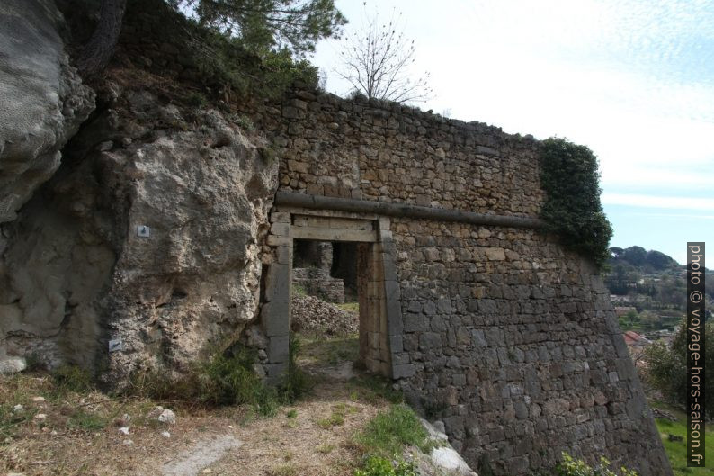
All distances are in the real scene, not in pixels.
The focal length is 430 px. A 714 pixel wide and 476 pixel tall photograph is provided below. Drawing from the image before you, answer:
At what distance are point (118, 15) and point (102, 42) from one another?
366mm

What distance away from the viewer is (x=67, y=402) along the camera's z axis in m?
3.54

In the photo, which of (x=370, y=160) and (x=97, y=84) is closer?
(x=97, y=84)

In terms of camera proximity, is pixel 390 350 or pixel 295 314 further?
pixel 295 314

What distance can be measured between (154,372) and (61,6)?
3.84 m

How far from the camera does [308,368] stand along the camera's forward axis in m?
6.64

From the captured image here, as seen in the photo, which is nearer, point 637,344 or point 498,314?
point 498,314

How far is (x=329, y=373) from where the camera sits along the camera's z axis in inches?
247

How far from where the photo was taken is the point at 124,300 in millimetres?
3996

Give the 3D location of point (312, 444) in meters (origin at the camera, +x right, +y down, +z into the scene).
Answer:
(-0.40, 1.85, 3.85)

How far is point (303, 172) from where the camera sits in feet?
18.8

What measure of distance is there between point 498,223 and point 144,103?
5.54 meters

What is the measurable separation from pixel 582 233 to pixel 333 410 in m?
5.83

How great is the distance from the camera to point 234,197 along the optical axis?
4.70 m

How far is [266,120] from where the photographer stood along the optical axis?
220 inches

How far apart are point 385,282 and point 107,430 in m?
3.61

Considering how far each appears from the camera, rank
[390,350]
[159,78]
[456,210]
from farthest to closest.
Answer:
1. [456,210]
2. [390,350]
3. [159,78]

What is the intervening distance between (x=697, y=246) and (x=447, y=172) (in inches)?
218

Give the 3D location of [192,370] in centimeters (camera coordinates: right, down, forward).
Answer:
(-166, 134, 433)

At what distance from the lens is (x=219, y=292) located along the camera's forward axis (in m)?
4.67

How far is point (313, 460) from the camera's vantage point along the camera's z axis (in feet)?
11.5

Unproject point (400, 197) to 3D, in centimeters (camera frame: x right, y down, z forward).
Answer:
(65, -61, 641)

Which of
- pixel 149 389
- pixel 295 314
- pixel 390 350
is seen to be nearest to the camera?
pixel 149 389
